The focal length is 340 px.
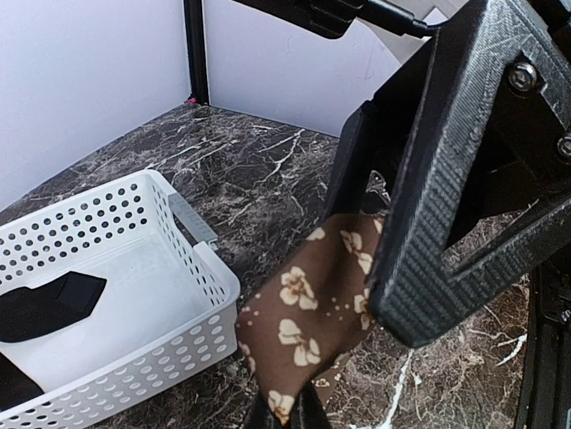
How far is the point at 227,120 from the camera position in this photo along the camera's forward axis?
25.17 inches

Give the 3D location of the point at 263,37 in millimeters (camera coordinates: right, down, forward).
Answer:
(-44, -360, 635)

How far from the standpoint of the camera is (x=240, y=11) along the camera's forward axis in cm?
62.4

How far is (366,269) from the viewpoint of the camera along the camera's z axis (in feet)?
0.296

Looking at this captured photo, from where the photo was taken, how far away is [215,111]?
678 mm

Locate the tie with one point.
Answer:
(312, 308)

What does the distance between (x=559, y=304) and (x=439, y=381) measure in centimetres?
18.3

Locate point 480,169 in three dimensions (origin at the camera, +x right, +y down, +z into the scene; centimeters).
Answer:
(7.0, -1.6, 10.9)

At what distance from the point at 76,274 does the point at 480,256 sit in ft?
1.263

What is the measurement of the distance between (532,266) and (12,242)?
1.321ft

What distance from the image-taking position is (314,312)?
0.079 m

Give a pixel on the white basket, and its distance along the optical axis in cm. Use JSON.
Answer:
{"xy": [167, 358], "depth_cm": 21.4}

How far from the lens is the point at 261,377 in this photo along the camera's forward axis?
0.241 ft

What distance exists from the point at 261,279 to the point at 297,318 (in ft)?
0.892

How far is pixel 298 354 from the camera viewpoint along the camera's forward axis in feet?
0.241

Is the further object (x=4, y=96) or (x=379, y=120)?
(x=4, y=96)

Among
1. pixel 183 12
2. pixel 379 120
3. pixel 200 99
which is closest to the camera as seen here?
pixel 379 120

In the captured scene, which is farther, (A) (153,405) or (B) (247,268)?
(B) (247,268)

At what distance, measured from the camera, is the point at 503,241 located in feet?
0.205
